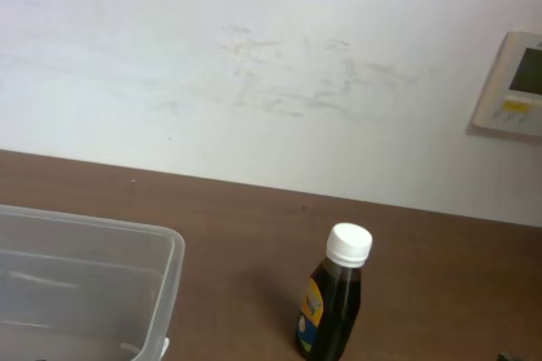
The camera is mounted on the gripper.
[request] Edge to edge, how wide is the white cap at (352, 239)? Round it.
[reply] 0.03m
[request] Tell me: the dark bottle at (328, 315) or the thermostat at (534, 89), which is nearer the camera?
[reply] The dark bottle
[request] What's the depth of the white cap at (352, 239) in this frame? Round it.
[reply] 0.29m
